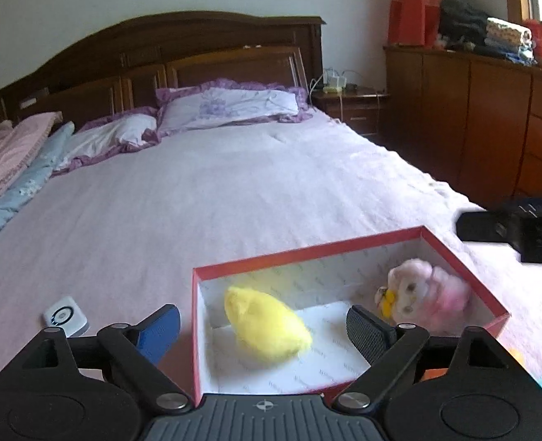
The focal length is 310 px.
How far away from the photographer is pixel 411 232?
1.155 ft

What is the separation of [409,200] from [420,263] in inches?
14.20

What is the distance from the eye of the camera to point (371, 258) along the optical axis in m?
0.360

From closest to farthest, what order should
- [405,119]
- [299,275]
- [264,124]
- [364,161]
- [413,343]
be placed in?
[413,343]
[299,275]
[364,161]
[264,124]
[405,119]

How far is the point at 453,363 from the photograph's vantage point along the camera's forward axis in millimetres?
65

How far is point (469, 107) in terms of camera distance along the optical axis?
1.228 metres

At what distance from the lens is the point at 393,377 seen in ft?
0.215

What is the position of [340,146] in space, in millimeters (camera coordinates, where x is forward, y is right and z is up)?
(953, 220, 236)

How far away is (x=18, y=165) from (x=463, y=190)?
2098 millimetres

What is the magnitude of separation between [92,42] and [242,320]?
1836mm

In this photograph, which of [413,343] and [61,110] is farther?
[61,110]

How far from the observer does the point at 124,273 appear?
0.475 metres

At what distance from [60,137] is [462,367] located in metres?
1.656

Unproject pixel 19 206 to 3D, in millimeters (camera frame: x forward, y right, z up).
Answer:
(837, -897, 63)

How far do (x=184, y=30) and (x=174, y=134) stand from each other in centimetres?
70.7

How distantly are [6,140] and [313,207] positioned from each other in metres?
1.472

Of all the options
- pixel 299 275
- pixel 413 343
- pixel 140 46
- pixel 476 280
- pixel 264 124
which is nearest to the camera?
pixel 413 343

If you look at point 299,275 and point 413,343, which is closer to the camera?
point 413,343

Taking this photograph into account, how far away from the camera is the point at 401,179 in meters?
0.715

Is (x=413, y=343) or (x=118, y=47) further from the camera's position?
(x=118, y=47)

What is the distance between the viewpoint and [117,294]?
1.406 feet

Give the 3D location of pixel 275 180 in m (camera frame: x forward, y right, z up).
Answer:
(0.756, 0.010, 0.098)

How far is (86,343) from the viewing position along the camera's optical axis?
0.256 feet
